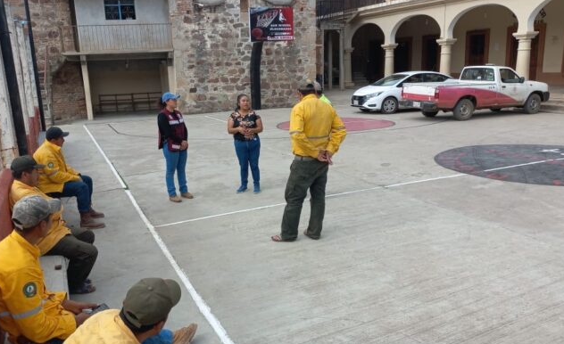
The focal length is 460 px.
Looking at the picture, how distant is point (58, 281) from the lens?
3.46 meters

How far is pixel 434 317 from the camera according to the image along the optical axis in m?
3.60

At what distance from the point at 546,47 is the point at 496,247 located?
1830 cm

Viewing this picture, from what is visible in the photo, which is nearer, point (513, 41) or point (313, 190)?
point (313, 190)

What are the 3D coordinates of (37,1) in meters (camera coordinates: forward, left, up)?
(18.24, 9.91, 6.91)

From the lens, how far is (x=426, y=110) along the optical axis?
14.5 m

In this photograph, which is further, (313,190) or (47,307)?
(313,190)

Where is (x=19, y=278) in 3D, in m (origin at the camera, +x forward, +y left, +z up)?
(2.68, 1.57, -0.64)

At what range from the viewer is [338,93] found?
80.0 ft

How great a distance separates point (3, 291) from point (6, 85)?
13.5 feet

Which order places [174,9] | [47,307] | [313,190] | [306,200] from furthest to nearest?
[174,9]
[306,200]
[313,190]
[47,307]

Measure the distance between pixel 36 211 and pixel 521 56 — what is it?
18.2 meters

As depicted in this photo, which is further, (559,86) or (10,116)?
(559,86)

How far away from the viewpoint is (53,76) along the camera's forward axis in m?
18.9

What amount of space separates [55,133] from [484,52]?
21.9 meters

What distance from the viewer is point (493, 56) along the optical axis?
22179 millimetres

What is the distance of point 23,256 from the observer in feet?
9.06

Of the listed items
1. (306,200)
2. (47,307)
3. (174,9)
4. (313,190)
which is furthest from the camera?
(174,9)

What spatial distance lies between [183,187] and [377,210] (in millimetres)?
2895

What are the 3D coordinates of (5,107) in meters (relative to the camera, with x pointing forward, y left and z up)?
(5.42, 3.33, 0.78)

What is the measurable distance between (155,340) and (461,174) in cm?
630

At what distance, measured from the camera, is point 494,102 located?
1465cm

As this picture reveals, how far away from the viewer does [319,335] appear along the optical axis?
3.40 metres
